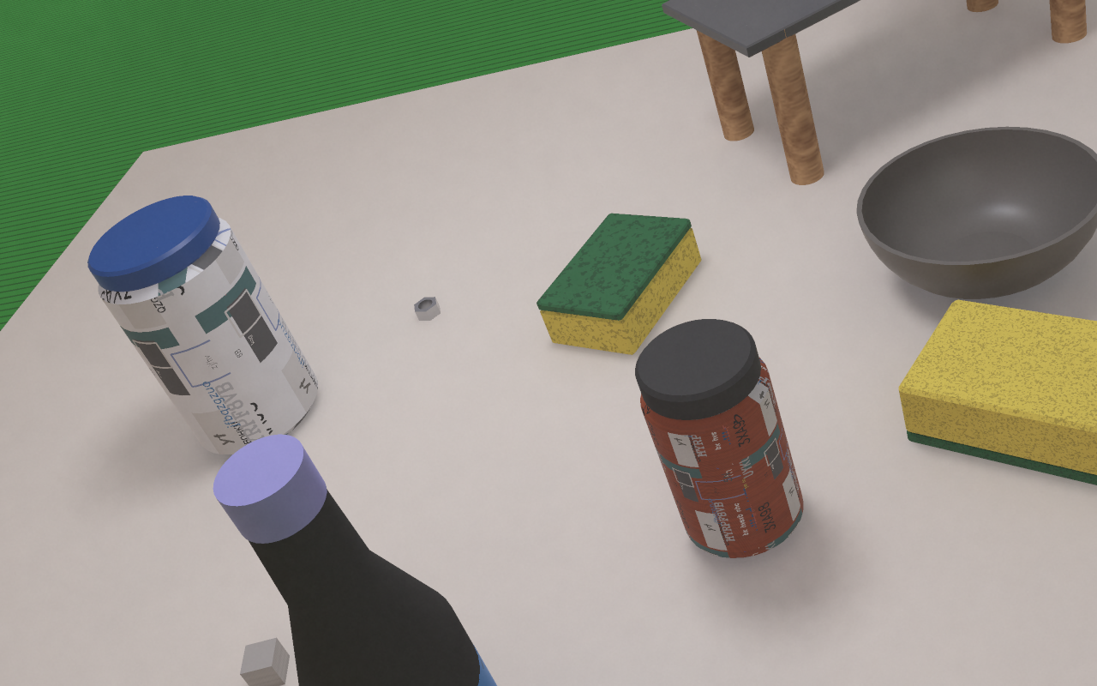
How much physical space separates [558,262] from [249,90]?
298.2 cm

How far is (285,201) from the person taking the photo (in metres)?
1.05

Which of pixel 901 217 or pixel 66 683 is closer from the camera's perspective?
pixel 66 683

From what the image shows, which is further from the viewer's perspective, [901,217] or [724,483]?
[901,217]

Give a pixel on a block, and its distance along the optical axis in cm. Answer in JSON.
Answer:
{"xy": [265, 664], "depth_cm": 60.2}

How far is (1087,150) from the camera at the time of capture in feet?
2.15

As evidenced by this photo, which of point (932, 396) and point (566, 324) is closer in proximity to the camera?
point (932, 396)

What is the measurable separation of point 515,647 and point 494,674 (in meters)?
0.02

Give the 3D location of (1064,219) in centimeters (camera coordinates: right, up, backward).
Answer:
(29.3, 7.0, -67.3)

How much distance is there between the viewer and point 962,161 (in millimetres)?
713

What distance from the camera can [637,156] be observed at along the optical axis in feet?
2.99

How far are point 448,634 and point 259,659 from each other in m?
0.24

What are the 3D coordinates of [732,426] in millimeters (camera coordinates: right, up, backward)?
(81, -37, -520)

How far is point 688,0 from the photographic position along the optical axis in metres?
0.82

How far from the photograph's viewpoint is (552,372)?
73.7 centimetres

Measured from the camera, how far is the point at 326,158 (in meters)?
1.09

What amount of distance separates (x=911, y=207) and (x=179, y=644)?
0.49 m

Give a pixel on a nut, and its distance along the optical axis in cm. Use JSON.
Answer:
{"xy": [427, 309], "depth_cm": 82.2}

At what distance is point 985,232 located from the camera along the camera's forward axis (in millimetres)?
703
